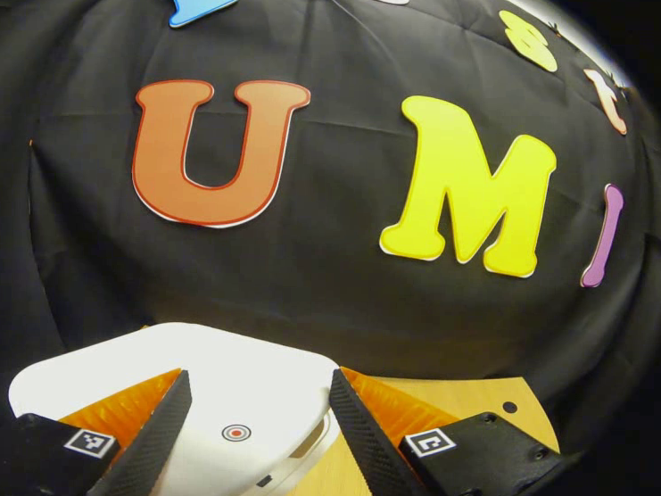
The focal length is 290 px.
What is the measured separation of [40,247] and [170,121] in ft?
1.298

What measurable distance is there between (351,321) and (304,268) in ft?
0.450

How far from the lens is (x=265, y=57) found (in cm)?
37.0

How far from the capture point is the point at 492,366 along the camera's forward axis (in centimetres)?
55.6

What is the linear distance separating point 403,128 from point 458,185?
12.9cm

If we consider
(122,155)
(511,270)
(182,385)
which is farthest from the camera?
(511,270)

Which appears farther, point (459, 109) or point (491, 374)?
point (491, 374)

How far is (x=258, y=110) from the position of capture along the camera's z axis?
1.258 feet

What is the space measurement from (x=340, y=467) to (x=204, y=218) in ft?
1.677

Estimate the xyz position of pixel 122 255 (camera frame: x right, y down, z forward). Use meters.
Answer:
(-0.366, 0.013, 0.411)

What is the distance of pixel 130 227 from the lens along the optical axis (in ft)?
1.304

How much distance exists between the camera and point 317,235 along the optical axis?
43.3 centimetres

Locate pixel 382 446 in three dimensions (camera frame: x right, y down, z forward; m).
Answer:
(0.022, 0.074, 0.074)

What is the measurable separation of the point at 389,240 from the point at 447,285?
140 mm

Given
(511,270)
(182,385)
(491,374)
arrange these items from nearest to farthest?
1. (182,385)
2. (511,270)
3. (491,374)

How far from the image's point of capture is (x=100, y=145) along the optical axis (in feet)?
1.135

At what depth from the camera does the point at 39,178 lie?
31.9 centimetres

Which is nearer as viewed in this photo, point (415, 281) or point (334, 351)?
point (415, 281)

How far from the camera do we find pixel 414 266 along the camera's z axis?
449 mm

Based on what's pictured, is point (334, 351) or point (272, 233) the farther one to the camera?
point (334, 351)

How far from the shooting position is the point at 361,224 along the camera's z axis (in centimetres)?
43.0

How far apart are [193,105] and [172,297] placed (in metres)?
0.384

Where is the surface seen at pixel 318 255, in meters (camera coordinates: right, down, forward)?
(-0.019, 0.013, 0.441)
